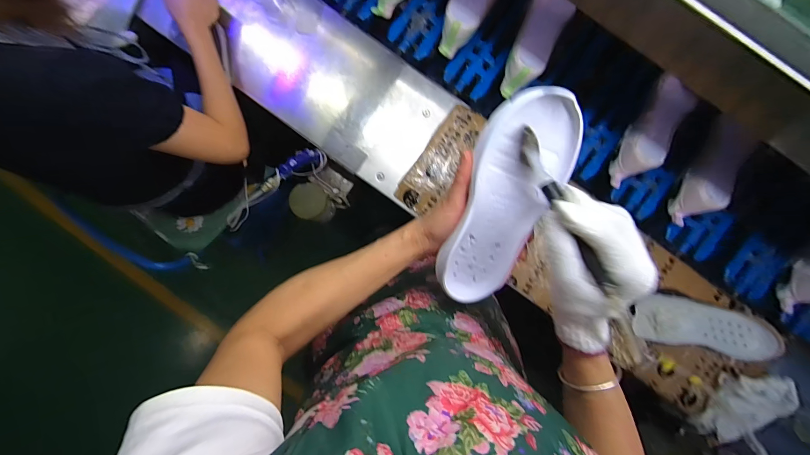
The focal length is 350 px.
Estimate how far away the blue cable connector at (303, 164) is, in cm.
61.8
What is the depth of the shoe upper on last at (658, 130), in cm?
63.5
